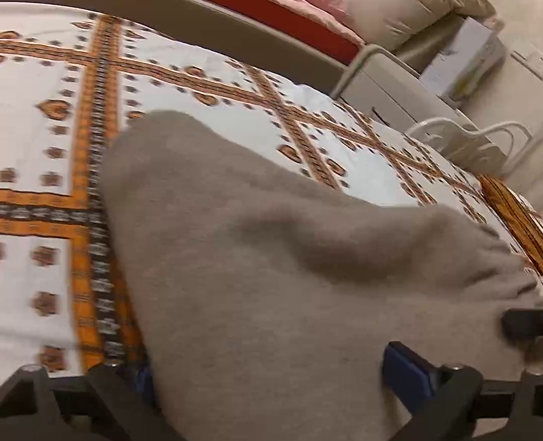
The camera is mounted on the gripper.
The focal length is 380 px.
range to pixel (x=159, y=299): 5.3 inches
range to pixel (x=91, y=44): 12.5 inches
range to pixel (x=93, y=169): 7.8 inches
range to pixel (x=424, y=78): 49.3 inches
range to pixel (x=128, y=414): 2.7 inches
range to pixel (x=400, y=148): 24.8 inches
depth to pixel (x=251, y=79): 18.0 inches
